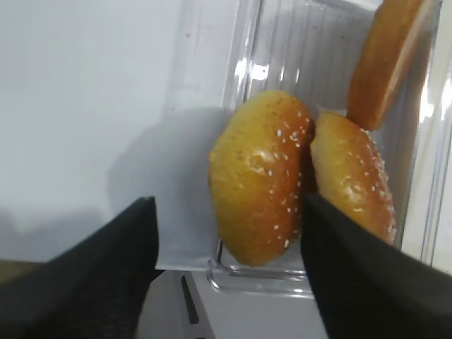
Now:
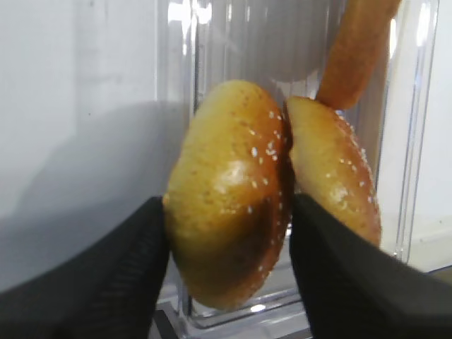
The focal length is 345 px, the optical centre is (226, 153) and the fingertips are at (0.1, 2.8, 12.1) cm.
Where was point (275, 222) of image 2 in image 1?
[292, 194]
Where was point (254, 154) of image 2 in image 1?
[279, 134]
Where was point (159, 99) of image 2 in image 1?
[223, 107]
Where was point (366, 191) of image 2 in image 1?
[372, 181]
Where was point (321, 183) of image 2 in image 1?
[330, 167]
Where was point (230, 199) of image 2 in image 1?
[256, 161]
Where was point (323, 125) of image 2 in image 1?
[342, 128]
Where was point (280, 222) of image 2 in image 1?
[298, 197]
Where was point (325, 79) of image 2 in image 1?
[350, 97]
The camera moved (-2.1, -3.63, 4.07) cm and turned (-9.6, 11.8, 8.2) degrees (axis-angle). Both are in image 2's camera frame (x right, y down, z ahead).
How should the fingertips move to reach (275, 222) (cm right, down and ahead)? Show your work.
Same point in image 1: (292, 194)
Lens distortion: small
Corrected for the turn = (292, 194) rotated by (9.6, -11.8, -8.2) degrees = (221, 131)
Disparity in y = 131 - 222 = -91 px
Pixels from centre = 131 - 153 = -22 px
Depth = (focal length × move down - pixels from centre × move ahead) / disparity = (345 × (-3.63) - (-22) × 4.07) / (-91) = (-1252.35 - (-89.54)) / (-91) = -1162.81 / (-91) = 12.8 cm
Right of the camera = (x - centre x) × depth / focal length = (275 - 226) × 12.8 / 345 = 1.8 cm
Down from the camera = (y - centre y) × depth / focal length = (222 - 153) × 12.8 / 345 = 2.6 cm
From the fingertips = (right, down, depth) - fingertips = (1.8, 2.6, 12.8) - (0.1, 2.8, 12.1) = (1.7, -0.2, 0.7) cm
Is that point where the fingertips would close? maybe
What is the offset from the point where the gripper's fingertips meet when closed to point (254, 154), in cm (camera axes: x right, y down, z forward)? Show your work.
Same point in image 1: (279, 134)
Lens distortion: small
Corrected for the turn = (279, 134) rotated by (9.6, -11.8, -8.2) degrees = (201, 73)
Disparity in y = 73 - 154 = -81 px
Pixels from centre = 73 - 153 = -80 px
Depth = (focal length × move down - pixels from centre × move ahead) / disparity = (345 × (-3.63) - (-80) × 4.07) / (-81) = (-1252.35 - (-325.6)) / (-81) = -926.75 / (-81) = 11.4 cm
Right of the camera = (x - centre x) × depth / focal length = (254 - 226) × 11.4 / 345 = 0.9 cm
Down from the camera = (y - centre y) × depth / focal length = (154 - 153) × 11.4 / 345 = 0.0 cm
From the fingertips = (right, down, depth) - fingertips = (0.9, 0.0, 11.4) - (0.1, 2.8, 12.1) = (0.8, -2.8, -0.7) cm
Is that point where the fingertips would close? no
